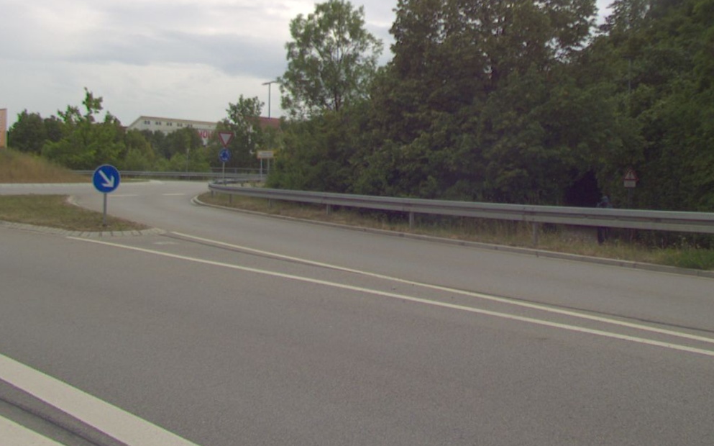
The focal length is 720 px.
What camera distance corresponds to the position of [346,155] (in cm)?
2271

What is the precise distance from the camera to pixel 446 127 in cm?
1884

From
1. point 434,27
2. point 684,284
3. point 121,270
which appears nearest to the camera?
point 684,284

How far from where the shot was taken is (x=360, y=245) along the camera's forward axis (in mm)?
13904

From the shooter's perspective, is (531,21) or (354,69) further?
(354,69)

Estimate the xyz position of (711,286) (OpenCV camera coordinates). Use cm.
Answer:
(440, 77, 889)

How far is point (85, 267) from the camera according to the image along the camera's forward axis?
10351 millimetres

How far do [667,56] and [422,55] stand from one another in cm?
1493

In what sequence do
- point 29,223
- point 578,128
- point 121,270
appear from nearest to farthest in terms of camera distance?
point 121,270, point 29,223, point 578,128

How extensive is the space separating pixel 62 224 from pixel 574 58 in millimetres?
14117

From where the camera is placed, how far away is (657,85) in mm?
29820

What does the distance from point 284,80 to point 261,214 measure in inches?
475

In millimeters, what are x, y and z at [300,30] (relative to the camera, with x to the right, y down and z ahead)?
(-2515, -8362, 31580)

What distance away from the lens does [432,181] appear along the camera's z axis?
1843 cm

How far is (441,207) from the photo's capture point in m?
16.3

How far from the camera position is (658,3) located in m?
41.8

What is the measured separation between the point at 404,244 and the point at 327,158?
985cm

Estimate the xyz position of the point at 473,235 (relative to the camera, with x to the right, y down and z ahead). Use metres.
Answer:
(2.60, 0.26, 15.94)

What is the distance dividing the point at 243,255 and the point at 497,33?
12464 millimetres

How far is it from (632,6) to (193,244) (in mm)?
44528

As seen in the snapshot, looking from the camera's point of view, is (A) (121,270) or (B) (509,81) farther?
(B) (509,81)

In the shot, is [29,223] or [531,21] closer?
[29,223]

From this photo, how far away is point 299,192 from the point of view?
22.6 m
